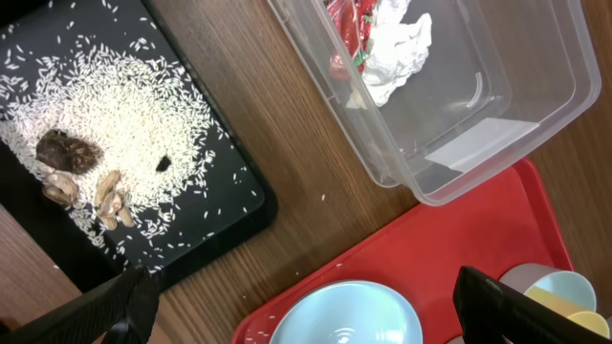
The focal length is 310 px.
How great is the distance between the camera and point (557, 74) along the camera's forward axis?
276 mm

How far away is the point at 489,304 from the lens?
0.077 metres

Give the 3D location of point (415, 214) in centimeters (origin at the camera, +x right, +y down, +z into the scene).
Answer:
(12.5, 4.8, 35.6)

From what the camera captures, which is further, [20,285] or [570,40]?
[20,285]

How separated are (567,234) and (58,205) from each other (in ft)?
1.952

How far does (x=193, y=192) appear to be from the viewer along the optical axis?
1.006 ft

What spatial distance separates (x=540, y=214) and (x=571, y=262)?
83 mm

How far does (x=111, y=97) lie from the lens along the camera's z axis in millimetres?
281

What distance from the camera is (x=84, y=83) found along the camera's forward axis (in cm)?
27.5

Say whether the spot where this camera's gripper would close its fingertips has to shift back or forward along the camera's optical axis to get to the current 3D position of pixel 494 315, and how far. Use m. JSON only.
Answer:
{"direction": "back", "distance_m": 0.020}

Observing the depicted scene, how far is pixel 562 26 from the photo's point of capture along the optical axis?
0.252m

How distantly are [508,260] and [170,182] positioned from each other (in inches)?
16.30

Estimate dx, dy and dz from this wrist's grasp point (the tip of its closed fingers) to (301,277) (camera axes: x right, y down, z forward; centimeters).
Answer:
(-0.4, 8.3, 25.1)

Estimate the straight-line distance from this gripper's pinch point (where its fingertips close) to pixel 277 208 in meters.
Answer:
0.232

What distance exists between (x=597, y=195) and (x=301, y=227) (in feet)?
1.306

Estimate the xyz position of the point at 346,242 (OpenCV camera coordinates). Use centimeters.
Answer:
(4.5, 7.8, 34.9)

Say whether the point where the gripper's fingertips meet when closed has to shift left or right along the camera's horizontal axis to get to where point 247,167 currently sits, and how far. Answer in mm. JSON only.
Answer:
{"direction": "left", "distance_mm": 58}

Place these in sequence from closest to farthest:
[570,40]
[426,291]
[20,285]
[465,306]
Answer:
[465,306], [570,40], [20,285], [426,291]

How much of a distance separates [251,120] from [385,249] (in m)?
0.209

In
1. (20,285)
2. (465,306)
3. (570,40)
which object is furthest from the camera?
(20,285)

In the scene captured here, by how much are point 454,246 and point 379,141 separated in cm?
21.3

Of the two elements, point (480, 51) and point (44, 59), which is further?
point (480, 51)

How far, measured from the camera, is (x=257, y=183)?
0.317 metres

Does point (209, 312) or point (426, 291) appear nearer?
point (209, 312)

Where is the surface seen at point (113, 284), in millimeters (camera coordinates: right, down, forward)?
(-49, 28, 77)

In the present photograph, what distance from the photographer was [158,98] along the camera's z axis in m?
0.288

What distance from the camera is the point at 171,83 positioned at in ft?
0.944
